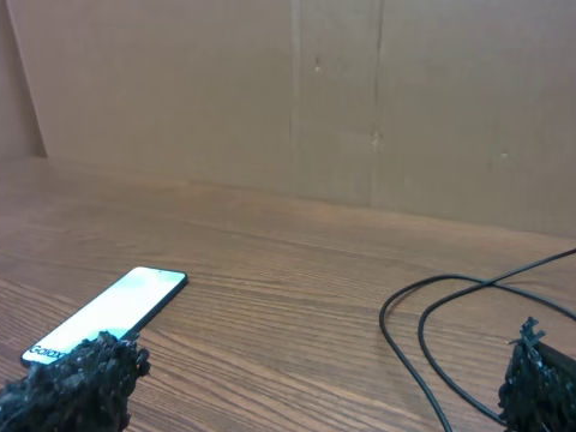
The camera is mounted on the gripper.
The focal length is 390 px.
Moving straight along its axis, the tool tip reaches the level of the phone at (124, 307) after 254 mm.
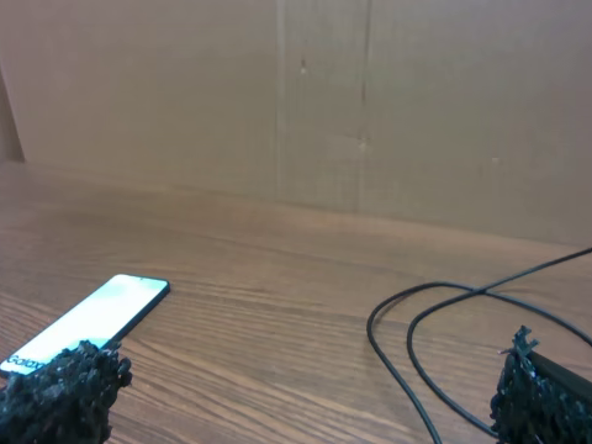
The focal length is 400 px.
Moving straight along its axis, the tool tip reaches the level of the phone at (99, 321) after 246 mm.
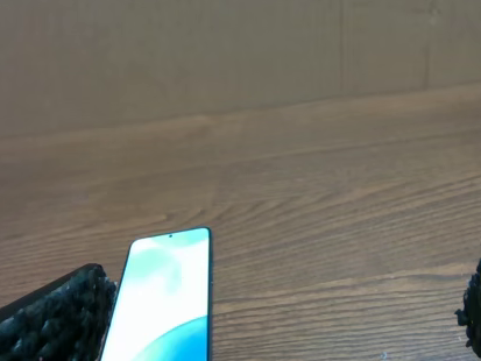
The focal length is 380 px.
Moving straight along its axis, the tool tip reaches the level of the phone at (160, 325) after 121 mm.
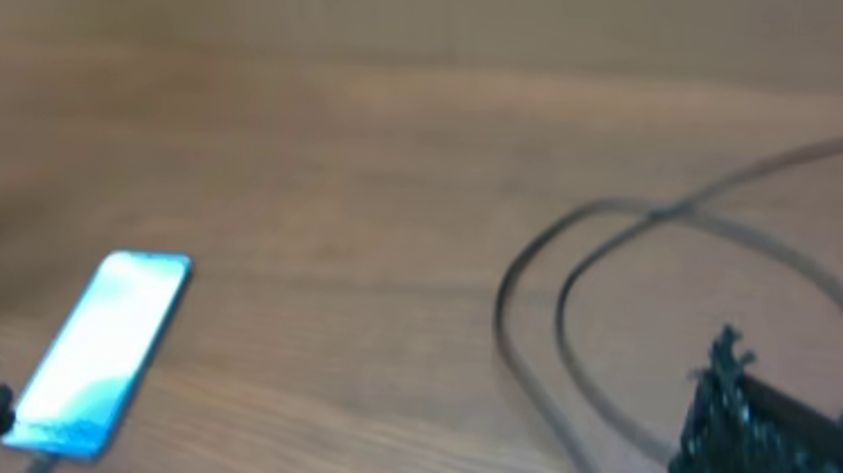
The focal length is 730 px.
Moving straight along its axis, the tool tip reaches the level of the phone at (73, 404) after 289 mm.
